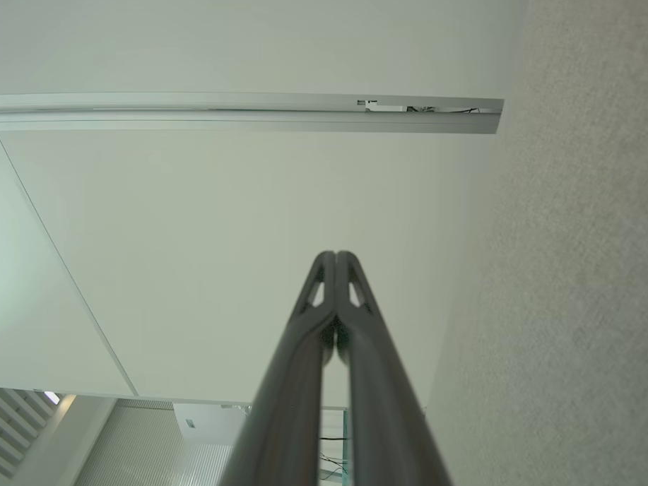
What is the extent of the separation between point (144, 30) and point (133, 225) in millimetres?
430

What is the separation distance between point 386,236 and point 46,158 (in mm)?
781

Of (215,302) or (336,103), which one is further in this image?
(215,302)

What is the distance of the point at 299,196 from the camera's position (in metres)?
0.752

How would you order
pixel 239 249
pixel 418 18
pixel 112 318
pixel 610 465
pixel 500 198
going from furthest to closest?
pixel 112 318 > pixel 239 249 > pixel 418 18 > pixel 500 198 > pixel 610 465

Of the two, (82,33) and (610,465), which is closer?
(610,465)

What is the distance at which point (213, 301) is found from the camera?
0.948 meters

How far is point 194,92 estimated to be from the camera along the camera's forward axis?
668mm

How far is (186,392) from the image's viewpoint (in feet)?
3.927

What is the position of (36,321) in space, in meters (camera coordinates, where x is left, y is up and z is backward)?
(0.880, -0.239, -1.072)

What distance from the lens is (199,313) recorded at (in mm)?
980

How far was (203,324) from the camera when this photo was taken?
3.286 ft

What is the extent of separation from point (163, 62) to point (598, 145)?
0.705 metres

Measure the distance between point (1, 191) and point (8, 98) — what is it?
0.811 ft

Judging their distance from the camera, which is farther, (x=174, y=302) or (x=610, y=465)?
(x=174, y=302)

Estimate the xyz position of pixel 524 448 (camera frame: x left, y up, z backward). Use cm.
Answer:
(-15.3, -15.7, -25.3)

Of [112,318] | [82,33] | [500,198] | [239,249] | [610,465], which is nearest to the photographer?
[610,465]

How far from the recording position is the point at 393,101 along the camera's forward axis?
62.3cm

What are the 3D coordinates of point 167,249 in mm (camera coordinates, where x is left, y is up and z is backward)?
(385, -16, -872)

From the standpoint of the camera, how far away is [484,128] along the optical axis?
630 millimetres

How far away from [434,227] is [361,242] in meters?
0.165

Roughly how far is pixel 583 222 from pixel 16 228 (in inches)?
46.32

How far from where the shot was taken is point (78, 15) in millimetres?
622
